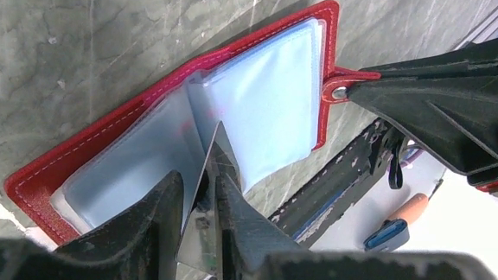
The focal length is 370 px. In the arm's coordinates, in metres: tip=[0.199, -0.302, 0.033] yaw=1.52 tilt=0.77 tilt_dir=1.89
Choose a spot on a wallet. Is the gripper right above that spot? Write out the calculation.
Wallet: pixel (248, 87)
Going straight down, the gripper lands at: (171, 154)
Offset right in the image ≈ 0.039 m
Offset up in the image ≈ 0.021 m
Image right, in the arm's axes = (cos(yaw), sin(yaw)) = (cos(1.52), sin(1.52)) = (0.051, 0.999)
Image up, in the arm's axes = (-sin(yaw), cos(yaw)) = (-0.999, 0.051)
Move = offset right × image right + offset up × image up = 0.039 × (0.051, 0.999) + 0.021 × (-0.999, 0.051) = (-0.019, 0.040) m
Target = tip + move = (0.199, -0.302) + (-0.019, 0.040) = (0.180, -0.262) m
Length of the move = √((-0.019)² + 0.040²) = 0.044 m
Lined up (within 0.02 m)? 0.044 ≥ 0.02, so no
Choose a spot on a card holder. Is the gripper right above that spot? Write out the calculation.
Card holder: pixel (37, 180)
Going straight down, the gripper lands at: (171, 154)
Offset right in the image ≈ -0.051 m
Offset up in the image ≈ 0.008 m, ignoring height (the point only appears below the landing spot because of the viewpoint)
Image right, in the arm's axes = (cos(yaw), sin(yaw)) = (cos(1.52), sin(1.52)) = (0.051, 0.999)
Image up, in the arm's axes = (-sin(yaw), cos(yaw)) = (-0.999, 0.051)
Move = offset right × image right + offset up × image up = -0.051 × (0.051, 0.999) + 0.008 × (-0.999, 0.051) = (-0.011, -0.051) m
Target = tip + move = (0.199, -0.302) + (-0.011, -0.051) = (0.188, -0.353) m
Length of the move = √((-0.011)² + (-0.051)²) = 0.052 m
Lined up (within 0.02 m)? 0.052 ≥ 0.02, so no
